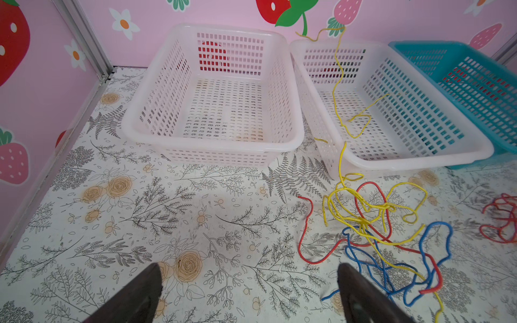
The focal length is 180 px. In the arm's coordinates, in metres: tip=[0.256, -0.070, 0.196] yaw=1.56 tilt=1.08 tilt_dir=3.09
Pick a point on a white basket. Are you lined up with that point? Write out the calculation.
White basket: pixel (214, 106)
Spot straight below the gripper: (239, 294)
Error right in the image ≈ -0.069 m
Error up in the image ≈ 0.352 m
Image right, in the arm's axes = (cos(yaw), sin(yaw)) = (cos(1.56), sin(1.56)) = (0.011, 1.000)
Image up, in the arm's axes = (-sin(yaw), cos(yaw)) = (-1.000, 0.011)
Move = error right · image right + error up · image up = -0.069 · (0.011, 1.000) + 0.352 · (-1.000, 0.011) = (-0.353, -0.065) m
Target = tip + move = (0.256, -0.070) + (-0.353, -0.065) = (-0.097, -0.135) m
Distance to move = √((-0.353)² + (-0.065)²) = 0.359 m
Lined up (within 0.02 m)? 0.359 ≥ 0.02, so no
